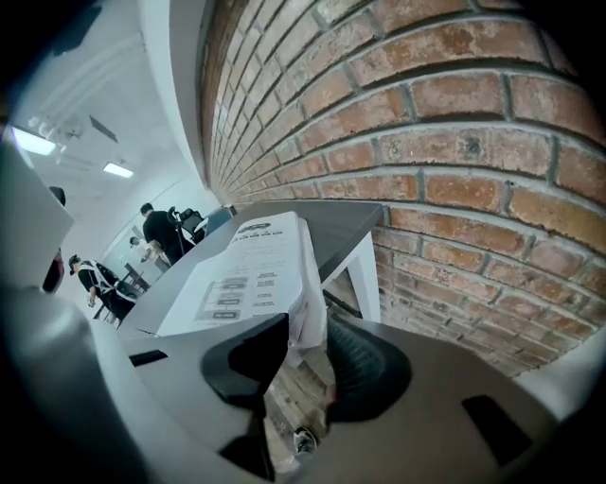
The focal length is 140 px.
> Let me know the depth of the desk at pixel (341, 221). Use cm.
The desk at pixel (341, 221) has a depth from the camera of 24.7 cm.
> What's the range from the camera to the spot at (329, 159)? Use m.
In this image, the depth of the spot at (329, 159) is roughly 0.268 m.
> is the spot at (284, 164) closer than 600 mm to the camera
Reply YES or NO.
YES
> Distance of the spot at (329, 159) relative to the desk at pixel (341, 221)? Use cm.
Measured point to point, the desk at pixel (341, 221) and the spot at (329, 159) are 13.8 cm apart.
